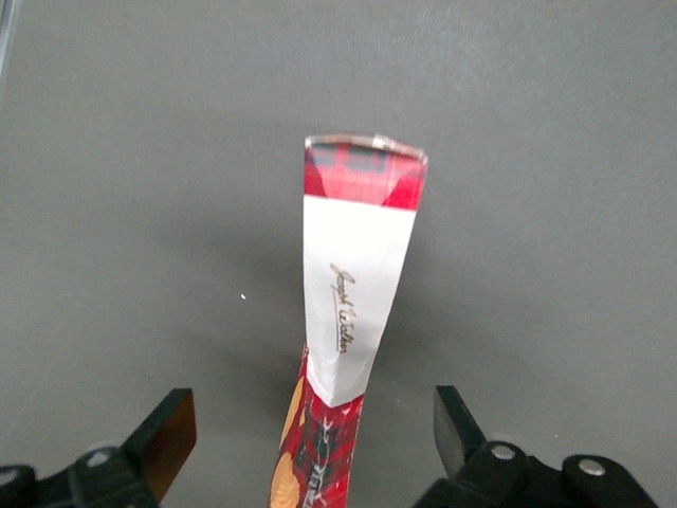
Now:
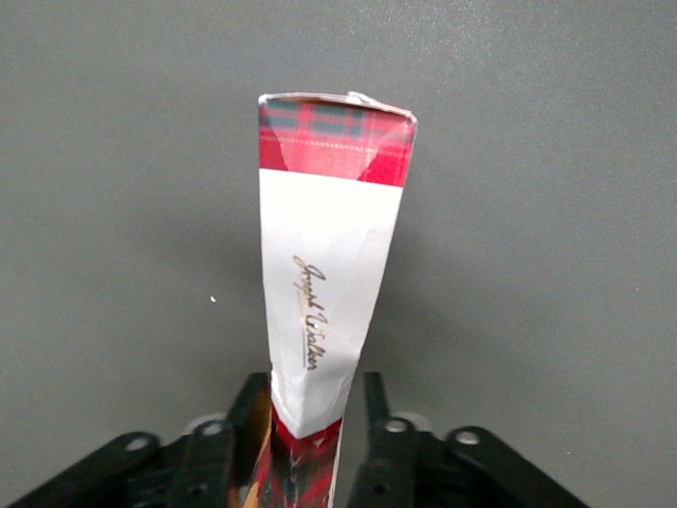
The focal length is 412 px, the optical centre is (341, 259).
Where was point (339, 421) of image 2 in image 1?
[361, 396]
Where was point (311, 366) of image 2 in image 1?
[343, 350]
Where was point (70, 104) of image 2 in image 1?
[123, 126]
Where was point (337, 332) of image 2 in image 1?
[363, 324]
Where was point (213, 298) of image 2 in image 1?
[243, 296]
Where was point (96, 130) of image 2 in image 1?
[145, 149]
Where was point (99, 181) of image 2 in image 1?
[146, 192]
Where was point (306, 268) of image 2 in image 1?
[340, 273]
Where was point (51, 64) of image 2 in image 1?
[108, 92]
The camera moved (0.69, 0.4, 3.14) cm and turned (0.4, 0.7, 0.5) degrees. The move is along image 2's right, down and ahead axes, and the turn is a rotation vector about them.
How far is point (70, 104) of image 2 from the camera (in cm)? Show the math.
In image 1: (123, 126)
Lens distortion: small
Without the rotation = (123, 126) rotated by (-0.4, -0.7, -0.5) degrees = (116, 130)
Disparity in x = 116 − 70 = 46 px
Pixels from centre = 116 − 341 = -225 px
Depth = (focal length × move right − pixels from centre × move ahead) ÷ disparity = (412 × 0.69 − (-225) × 3.14) ÷ 46 = (284.28 − (-706.5)) ÷ 46 = 990.78 ÷ 46 = 21.5 cm
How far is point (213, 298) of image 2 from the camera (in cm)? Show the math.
In image 1: (243, 296)
Lens distortion: small
Without the rotation = (243, 296) rotated by (-0.4, -0.7, -0.5) degrees = (238, 300)
Disparity in x = 238 − 213 = 25 px
Pixels from centre = 238 − 341 = -103 px
Depth = (focal length × move right − pixels from centre × move ahead) ÷ disparity = (412 × 0.69 − (-103) × 3.14) ÷ 25 = (284.28 − (-323.42)) ÷ 25 = 607.7 ÷ 25 = 24.3 cm
